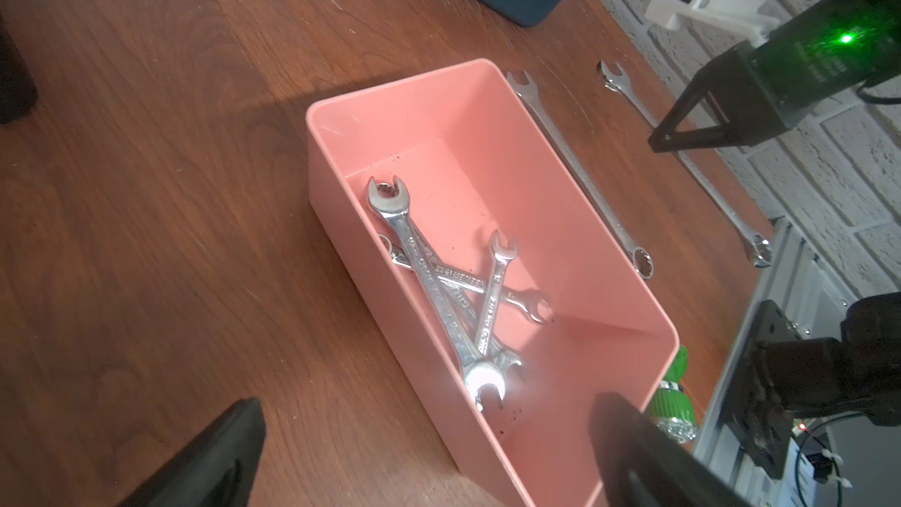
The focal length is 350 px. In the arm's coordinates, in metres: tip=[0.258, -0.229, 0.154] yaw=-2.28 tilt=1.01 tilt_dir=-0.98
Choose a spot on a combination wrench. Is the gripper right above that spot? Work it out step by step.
Combination wrench: pixel (478, 369)
Where the gripper would land: (339, 400)
Offset right in the picture ≈ 0.092 m
Offset up in the picture ≈ 0.017 m
Picture right, in the arm's axes = (cos(yaw), sin(yaw)) = (cos(-2.28), sin(-2.28)) = (-0.651, -0.759)
Picture up, in the arm's axes = (-sin(yaw), cos(yaw)) = (0.759, -0.651)
Move = offset right * picture right + offset up * picture up = 0.092 * (-0.651, -0.759) + 0.017 * (0.759, -0.651) = (-0.047, -0.081) m
Target = tip + move = (0.258, -0.229) + (-0.047, -0.081) = (0.211, -0.310) m
Distance to move = sqrt((-0.047)^2 + (-0.081)^2) = 0.094 m
Lined up (within 0.02 m)? 0.094 >= 0.02, so no
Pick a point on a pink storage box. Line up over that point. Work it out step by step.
Pink storage box: pixel (443, 128)
Where the gripper would land: (339, 400)
Offset right in the picture ≈ 0.066 m
Offset up in the picture ≈ 0.201 m
Picture right, in the arm's axes = (cos(yaw), sin(yaw)) = (cos(-2.28), sin(-2.28)) = (-0.651, -0.759)
Picture up, in the arm's axes = (-sin(yaw), cos(yaw)) = (0.759, -0.651)
Move = offset right * picture right + offset up * picture up = 0.066 * (-0.651, -0.759) + 0.201 * (0.759, -0.651) = (0.110, -0.181) m
Target = tip + move = (0.258, -0.229) + (0.110, -0.181) = (0.368, -0.410) m
Distance to move = sqrt(0.110^2 + (-0.181)^2) = 0.212 m
Lined up before moving (within 0.02 m)? 0.212 >= 0.02, so no
